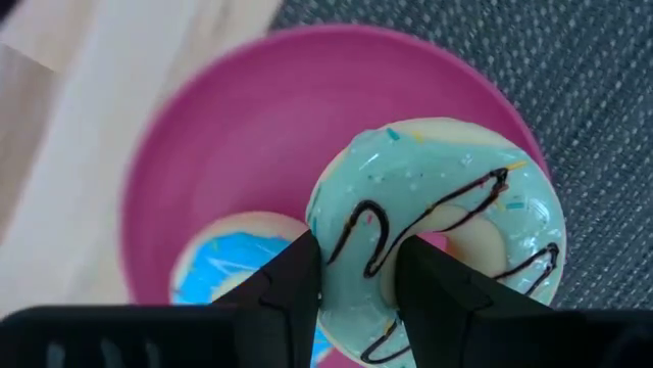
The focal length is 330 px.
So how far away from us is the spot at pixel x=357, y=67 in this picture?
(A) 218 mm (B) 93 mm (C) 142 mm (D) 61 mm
C
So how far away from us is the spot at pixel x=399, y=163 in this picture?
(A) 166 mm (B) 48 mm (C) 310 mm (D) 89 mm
D
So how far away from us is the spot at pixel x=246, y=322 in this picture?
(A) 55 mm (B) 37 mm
B
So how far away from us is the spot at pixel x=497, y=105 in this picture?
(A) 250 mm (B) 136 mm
B
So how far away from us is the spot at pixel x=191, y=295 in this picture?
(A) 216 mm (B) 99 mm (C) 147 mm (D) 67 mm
C
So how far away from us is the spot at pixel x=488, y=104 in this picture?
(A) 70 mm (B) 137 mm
B
